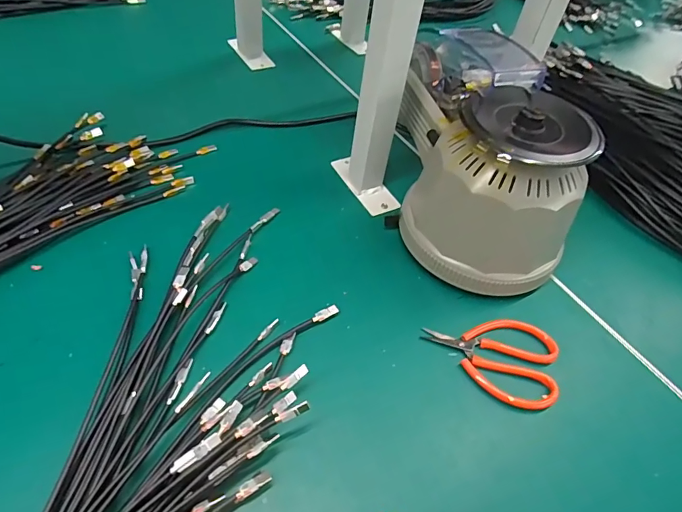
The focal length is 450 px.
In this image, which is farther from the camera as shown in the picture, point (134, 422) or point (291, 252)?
point (291, 252)

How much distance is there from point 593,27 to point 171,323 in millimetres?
998

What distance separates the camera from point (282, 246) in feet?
1.478

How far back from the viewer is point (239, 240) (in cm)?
43.5

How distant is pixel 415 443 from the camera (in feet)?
1.110

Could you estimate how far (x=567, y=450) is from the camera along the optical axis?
1.144 ft

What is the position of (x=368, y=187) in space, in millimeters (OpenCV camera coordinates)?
(31, -76, 500)

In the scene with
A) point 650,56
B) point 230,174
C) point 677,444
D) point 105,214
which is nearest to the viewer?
point 677,444

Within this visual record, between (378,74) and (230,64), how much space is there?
0.355 meters

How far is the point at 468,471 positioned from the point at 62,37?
827mm

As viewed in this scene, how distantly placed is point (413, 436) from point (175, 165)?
0.378 metres

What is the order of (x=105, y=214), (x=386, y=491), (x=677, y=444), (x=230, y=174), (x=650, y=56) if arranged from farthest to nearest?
(x=650, y=56)
(x=230, y=174)
(x=105, y=214)
(x=677, y=444)
(x=386, y=491)

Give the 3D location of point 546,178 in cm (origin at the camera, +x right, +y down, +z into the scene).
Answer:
(16.5, -6.2, 35.9)

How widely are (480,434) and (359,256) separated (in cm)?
19.4

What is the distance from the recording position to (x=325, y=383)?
35.9 cm

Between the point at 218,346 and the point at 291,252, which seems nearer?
the point at 218,346

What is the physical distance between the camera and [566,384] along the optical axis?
38.1 centimetres

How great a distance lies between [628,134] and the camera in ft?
1.755

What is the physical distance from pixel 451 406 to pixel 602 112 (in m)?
0.431

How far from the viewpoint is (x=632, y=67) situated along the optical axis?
853mm

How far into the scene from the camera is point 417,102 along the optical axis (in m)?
0.471

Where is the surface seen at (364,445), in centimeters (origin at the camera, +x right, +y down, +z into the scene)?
(1.7, 14.2, 33.6)
